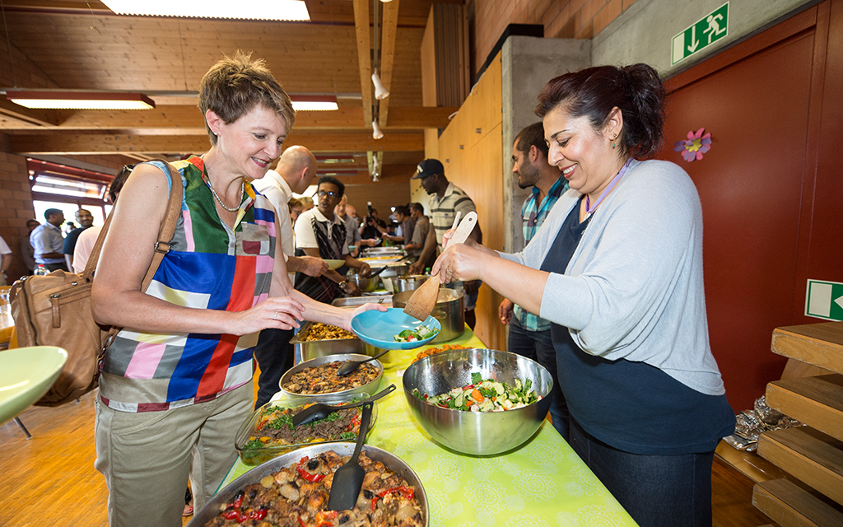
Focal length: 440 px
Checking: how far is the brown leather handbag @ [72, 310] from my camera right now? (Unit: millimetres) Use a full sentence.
The brown leather handbag @ [72, 310] has a depth from the camera of 924 mm.
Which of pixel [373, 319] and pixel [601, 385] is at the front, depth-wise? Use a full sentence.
Of the two, pixel [373, 319] and pixel [601, 385], the one nearest the camera is pixel [601, 385].
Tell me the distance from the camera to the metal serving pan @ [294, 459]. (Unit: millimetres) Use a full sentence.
The metal serving pan @ [294, 459] sits 817 mm from the camera.
